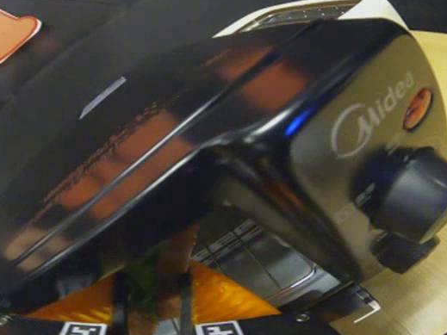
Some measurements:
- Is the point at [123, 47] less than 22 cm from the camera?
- No.
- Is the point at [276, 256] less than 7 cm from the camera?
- No.
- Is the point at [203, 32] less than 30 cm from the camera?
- No.
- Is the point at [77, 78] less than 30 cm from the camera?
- No.
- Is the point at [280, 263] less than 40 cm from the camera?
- Yes.
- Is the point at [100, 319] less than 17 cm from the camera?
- Yes.
